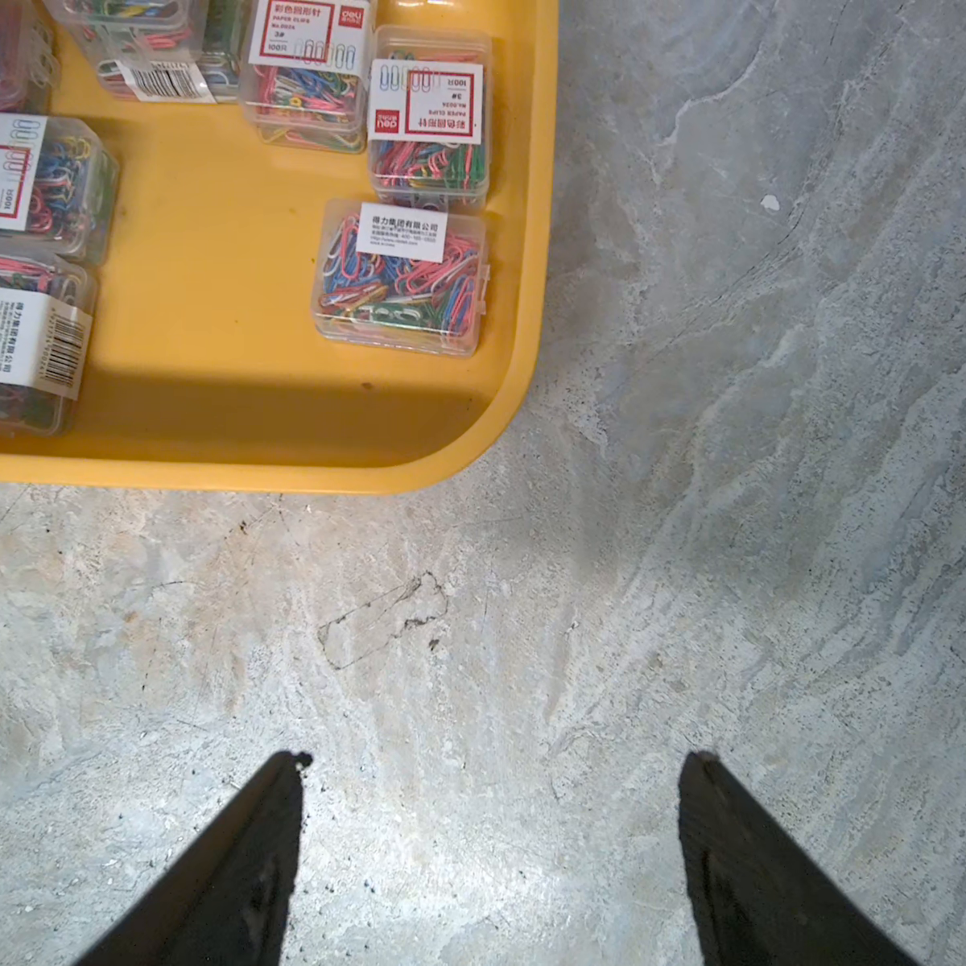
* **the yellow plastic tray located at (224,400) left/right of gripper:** left
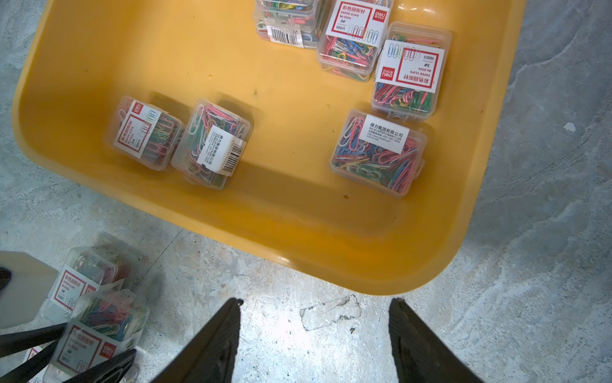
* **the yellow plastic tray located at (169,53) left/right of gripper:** left
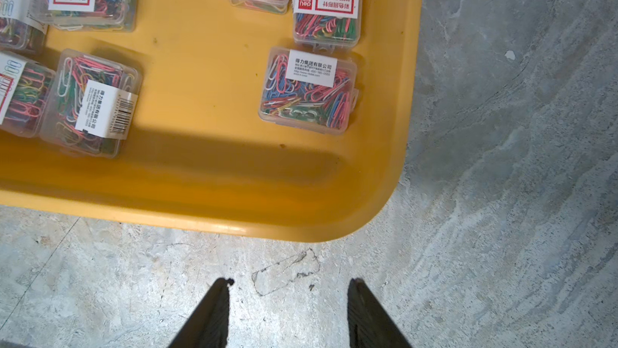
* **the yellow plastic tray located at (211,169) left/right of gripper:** left
